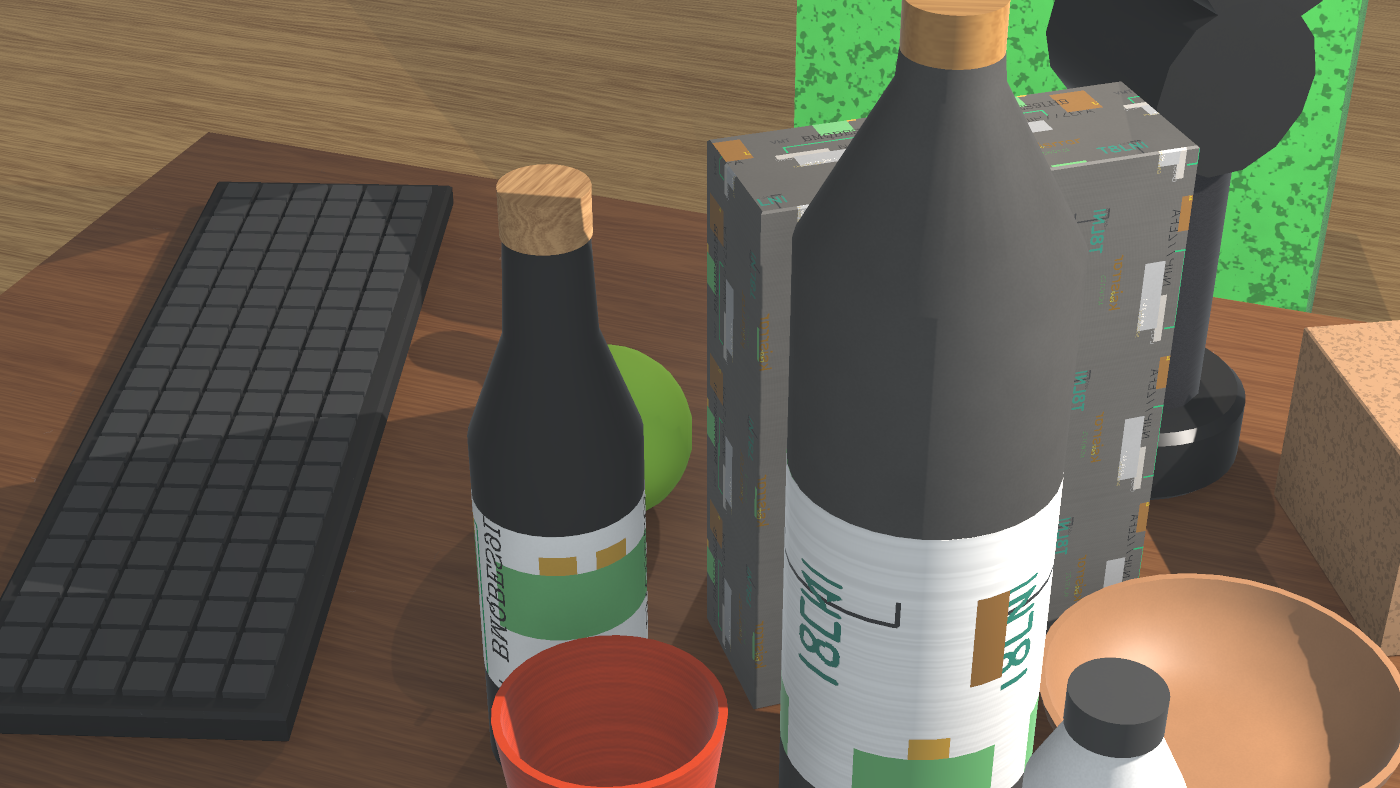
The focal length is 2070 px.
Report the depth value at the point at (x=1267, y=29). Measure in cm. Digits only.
79.9
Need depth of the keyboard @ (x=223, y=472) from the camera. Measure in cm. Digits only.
89.4
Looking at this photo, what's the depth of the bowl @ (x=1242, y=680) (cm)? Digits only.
79.3
